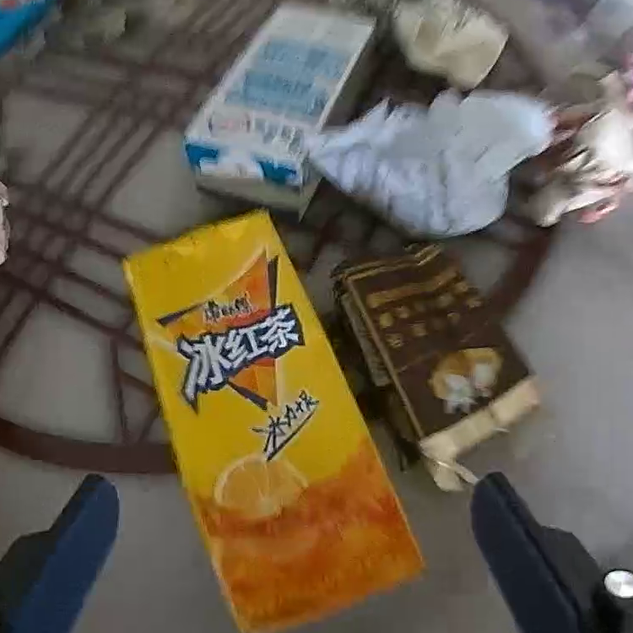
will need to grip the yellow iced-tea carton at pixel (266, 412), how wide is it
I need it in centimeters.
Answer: Approx. 5.7 centimetres
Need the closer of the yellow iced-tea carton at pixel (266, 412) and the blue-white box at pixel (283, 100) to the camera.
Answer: The yellow iced-tea carton
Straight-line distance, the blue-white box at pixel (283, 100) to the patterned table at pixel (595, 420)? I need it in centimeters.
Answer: Approx. 18.5 centimetres
